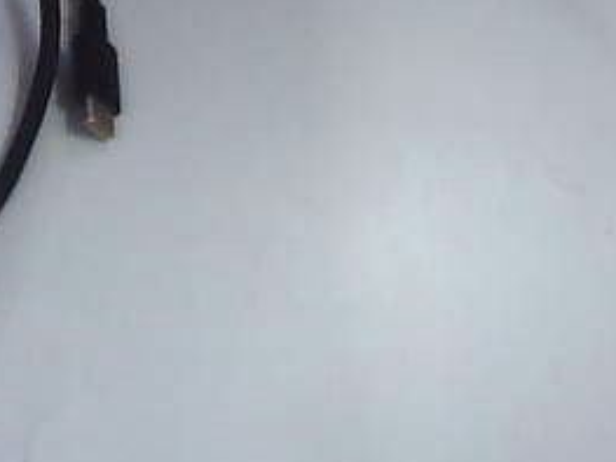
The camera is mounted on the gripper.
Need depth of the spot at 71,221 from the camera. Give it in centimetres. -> 21.3 cm
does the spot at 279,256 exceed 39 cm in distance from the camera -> no
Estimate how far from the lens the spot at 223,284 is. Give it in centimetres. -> 21.4 cm
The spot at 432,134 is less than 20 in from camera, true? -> yes
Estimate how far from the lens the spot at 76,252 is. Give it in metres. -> 0.210 m
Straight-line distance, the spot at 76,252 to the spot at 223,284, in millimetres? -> 29 mm
